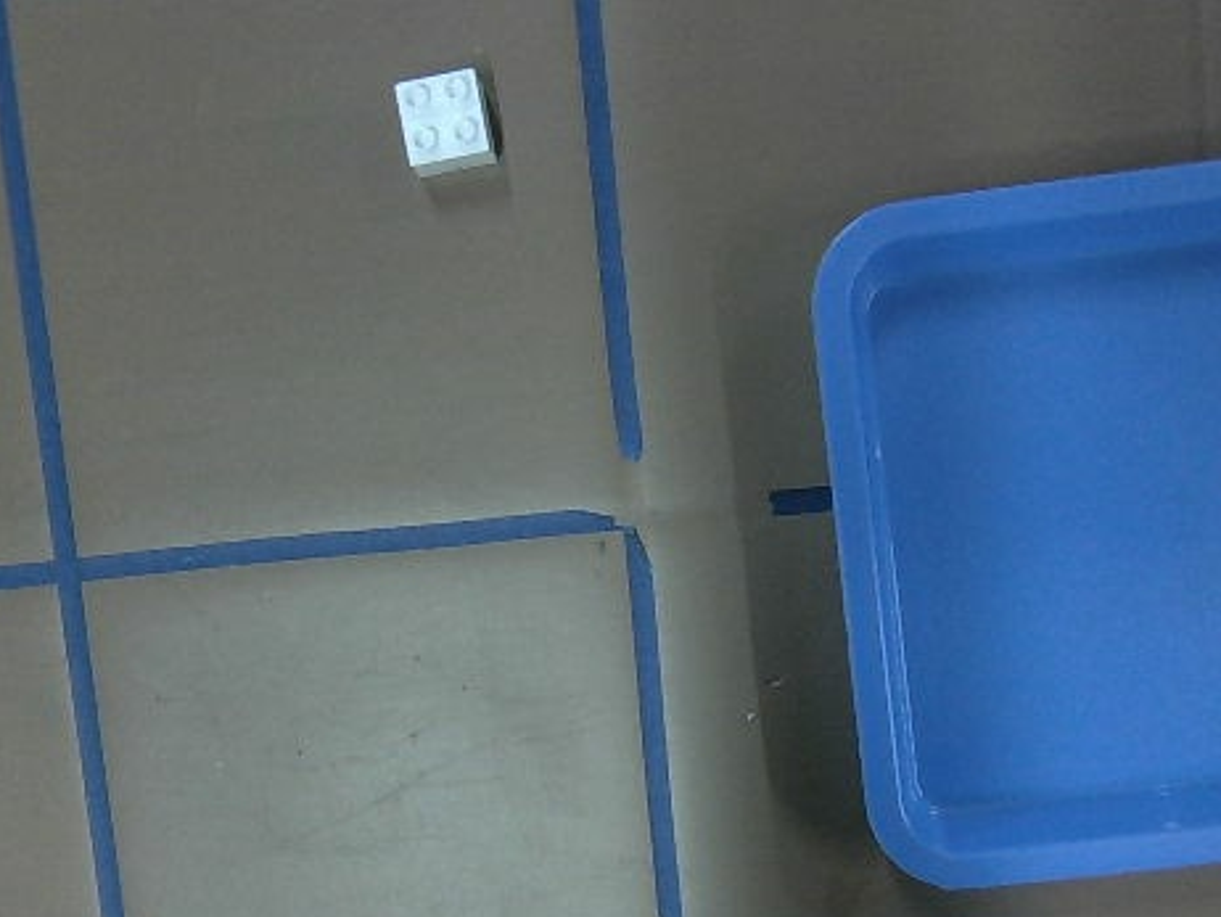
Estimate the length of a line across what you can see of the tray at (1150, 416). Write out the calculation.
Real size ≈ 26.5 cm
Opposite edges: (1139, 173), (1212, 859)
Size in pixels = √((1212 - 1139)² + (859 - 173)²) = 690 px
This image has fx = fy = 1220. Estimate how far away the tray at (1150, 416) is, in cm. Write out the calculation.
Depth = focal length · real size / size in pixels = 1220 · 26.5 / 690 = 46.9 cm
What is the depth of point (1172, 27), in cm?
48.2
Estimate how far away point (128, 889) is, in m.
0.533
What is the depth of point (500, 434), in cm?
50.9
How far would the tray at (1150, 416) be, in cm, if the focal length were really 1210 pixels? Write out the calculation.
Depth = focal length · real size / size in pixels = 1210 · 26.5 / 690 = 46.5 cm
